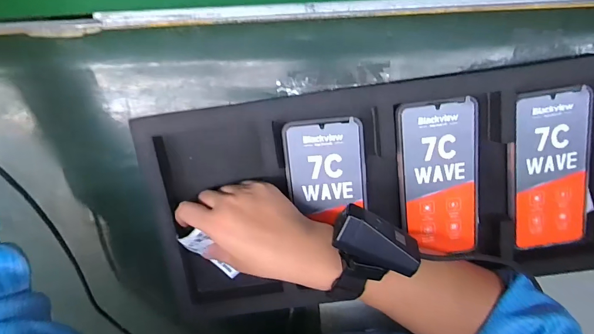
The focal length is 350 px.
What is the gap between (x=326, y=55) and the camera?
35.4 centimetres

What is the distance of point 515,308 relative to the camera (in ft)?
0.950

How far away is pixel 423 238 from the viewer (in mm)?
366

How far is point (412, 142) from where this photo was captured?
1.122 feet

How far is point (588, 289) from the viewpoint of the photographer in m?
0.376

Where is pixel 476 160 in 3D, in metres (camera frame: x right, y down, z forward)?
(0.180, -0.006, 0.345)

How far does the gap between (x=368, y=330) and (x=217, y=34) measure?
1.146ft

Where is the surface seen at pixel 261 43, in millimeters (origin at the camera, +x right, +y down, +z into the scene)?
(-35, -123, 356)

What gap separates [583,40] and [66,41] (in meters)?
0.517

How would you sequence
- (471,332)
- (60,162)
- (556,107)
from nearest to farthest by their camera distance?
(471,332)
(556,107)
(60,162)

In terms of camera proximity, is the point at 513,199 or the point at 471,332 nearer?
the point at 471,332

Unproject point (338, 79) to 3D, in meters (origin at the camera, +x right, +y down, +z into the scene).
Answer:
(0.042, -0.088, 0.357)

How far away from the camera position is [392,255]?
0.869ft

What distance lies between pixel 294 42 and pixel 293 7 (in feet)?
0.112

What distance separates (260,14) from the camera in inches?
13.99

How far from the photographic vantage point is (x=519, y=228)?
0.360 m

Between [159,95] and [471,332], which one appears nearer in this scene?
[471,332]

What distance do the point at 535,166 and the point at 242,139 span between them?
0.294 meters

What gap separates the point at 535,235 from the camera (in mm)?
356

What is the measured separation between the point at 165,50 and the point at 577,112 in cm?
40.8

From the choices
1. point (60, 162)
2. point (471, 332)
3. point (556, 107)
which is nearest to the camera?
point (471, 332)

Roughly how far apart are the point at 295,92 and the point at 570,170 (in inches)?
11.28
